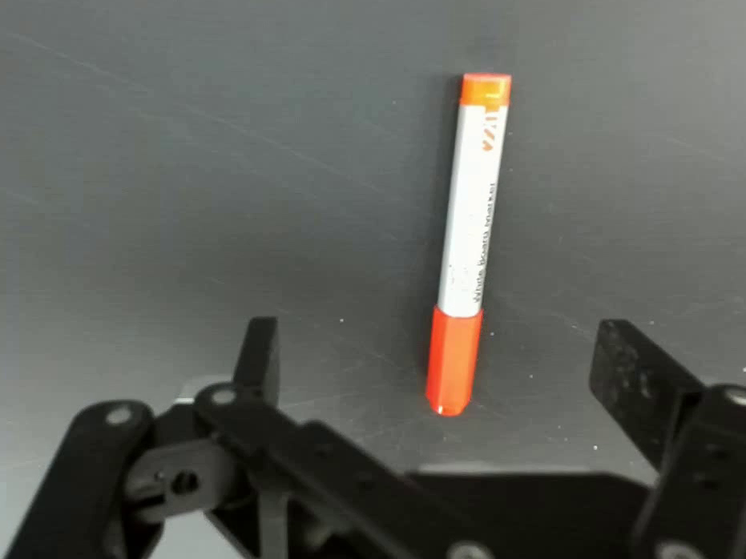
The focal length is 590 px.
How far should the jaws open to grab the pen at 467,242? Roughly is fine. 17 millimetres.
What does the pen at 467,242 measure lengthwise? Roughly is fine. 140 millimetres.
